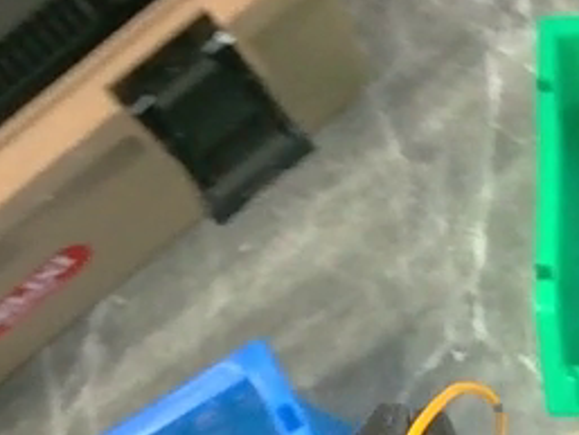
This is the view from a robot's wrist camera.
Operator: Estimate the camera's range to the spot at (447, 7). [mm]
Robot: 560
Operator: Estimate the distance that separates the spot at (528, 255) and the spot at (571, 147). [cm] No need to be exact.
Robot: 6
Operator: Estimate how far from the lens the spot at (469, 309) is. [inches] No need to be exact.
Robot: 20
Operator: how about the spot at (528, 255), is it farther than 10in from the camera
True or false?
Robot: True
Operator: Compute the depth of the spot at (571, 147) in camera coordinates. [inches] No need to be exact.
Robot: 20
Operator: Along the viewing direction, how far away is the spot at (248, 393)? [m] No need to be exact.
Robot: 0.42
